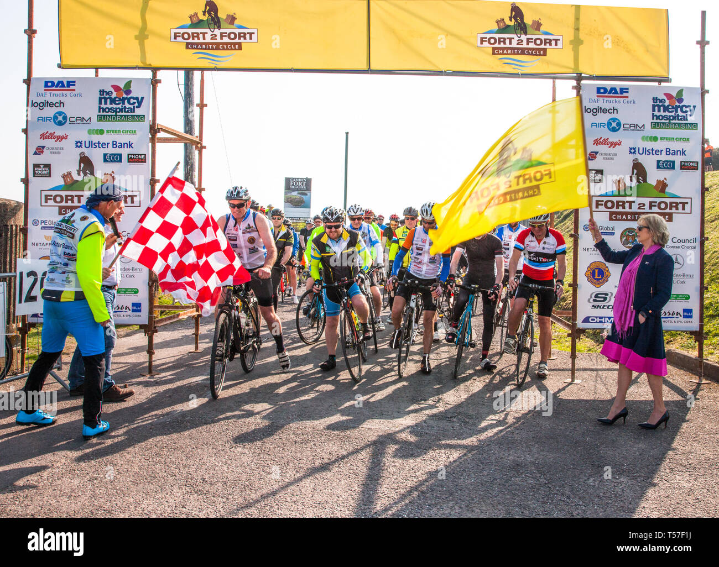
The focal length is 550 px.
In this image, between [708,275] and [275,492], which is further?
[708,275]

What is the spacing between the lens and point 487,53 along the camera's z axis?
7.62 metres

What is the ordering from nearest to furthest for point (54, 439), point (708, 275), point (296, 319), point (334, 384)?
point (54, 439)
point (334, 384)
point (296, 319)
point (708, 275)

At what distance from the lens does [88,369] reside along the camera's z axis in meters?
5.11

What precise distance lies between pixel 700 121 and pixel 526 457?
569 cm

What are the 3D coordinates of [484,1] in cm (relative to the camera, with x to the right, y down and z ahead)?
(173, -391, 759)

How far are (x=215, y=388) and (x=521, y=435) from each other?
11.3 feet

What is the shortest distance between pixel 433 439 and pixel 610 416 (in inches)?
81.3

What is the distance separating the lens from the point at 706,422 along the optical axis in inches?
234

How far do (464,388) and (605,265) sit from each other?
277 centimetres

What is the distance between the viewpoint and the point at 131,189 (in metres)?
7.39

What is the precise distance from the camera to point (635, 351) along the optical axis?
5.73 metres

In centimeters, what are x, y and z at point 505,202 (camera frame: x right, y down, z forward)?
(149, -83, 559)

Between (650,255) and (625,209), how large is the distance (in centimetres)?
220

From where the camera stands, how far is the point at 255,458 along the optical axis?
469cm

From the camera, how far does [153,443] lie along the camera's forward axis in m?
5.03

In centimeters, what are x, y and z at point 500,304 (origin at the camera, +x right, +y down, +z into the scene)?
(261, 38, 1011)

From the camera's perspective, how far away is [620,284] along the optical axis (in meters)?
6.03

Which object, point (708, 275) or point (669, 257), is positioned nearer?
point (669, 257)

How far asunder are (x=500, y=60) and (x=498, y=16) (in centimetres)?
60

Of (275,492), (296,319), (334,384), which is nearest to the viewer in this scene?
(275,492)

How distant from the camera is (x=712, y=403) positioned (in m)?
6.64

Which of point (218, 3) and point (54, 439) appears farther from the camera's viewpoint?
point (218, 3)
